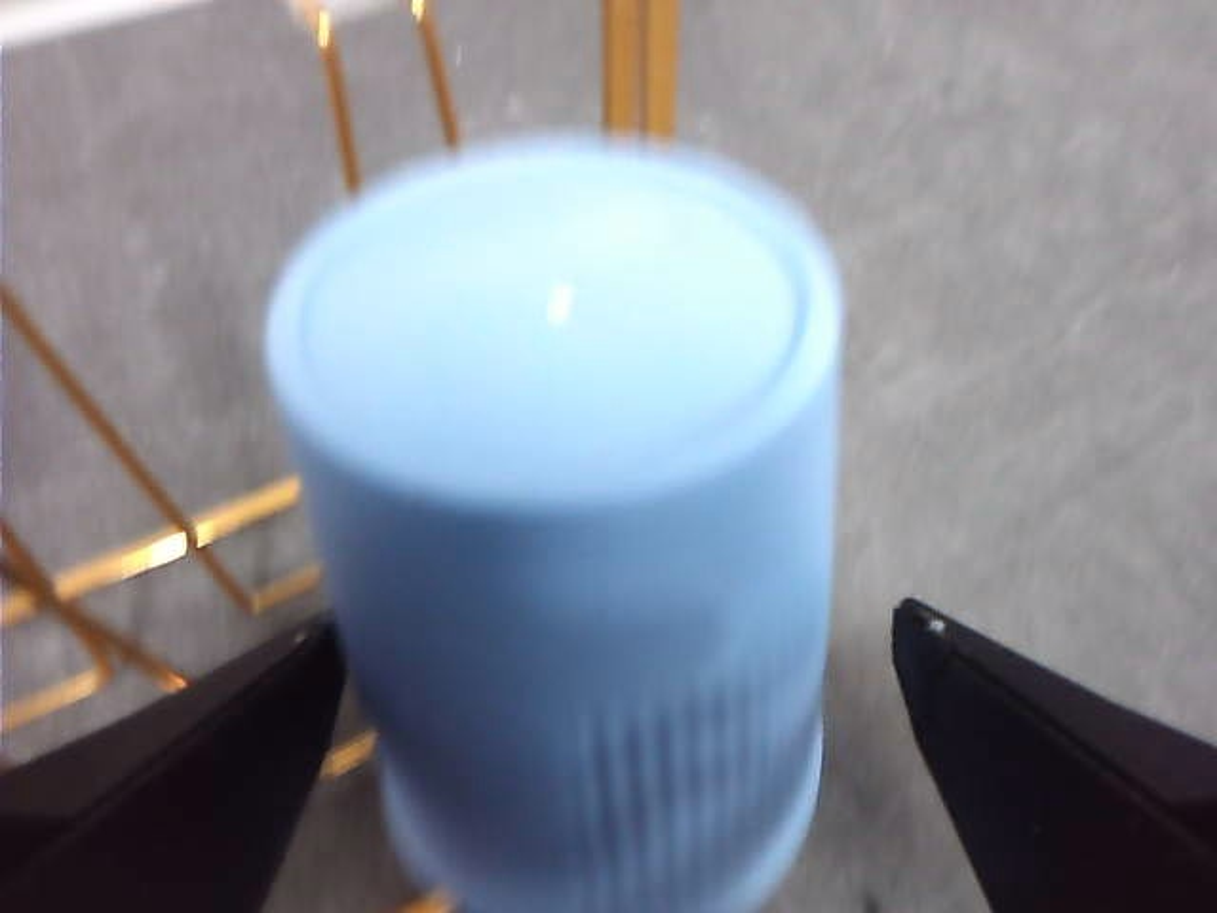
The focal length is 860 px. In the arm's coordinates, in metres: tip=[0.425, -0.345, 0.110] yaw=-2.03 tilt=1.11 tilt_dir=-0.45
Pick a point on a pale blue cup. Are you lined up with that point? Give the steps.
Pale blue cup: pixel (556, 352)
Where the gripper would land, going straight down: (622, 632)
Offset right in the picture: about -0.006 m
Offset up in the picture: about -0.006 m (measured in the arm's xy plane; from this camera angle, the point appears above the landing spot)
Picture right, in the arm's axes = (cos(yaw), sin(yaw)) = (cos(-2.03), sin(-2.03)) = (-0.443, -0.896)
Picture up, in the arm's axes = (-sin(yaw), cos(yaw)) = (0.896, -0.443)
Move = offset right * picture right + offset up * picture up = -0.006 * (-0.443, -0.896) + (-0.006) * (0.896, -0.443) = (-0.003, 0.008) m
Target = tip + move = (0.425, -0.345) + (-0.003, 0.008) = (0.422, -0.337) m
Distance to move = sqrt((-0.003)^2 + 0.008^2) = 0.009 m
Lined up (within 0.02 m)? 0.009 < 0.02, so yes
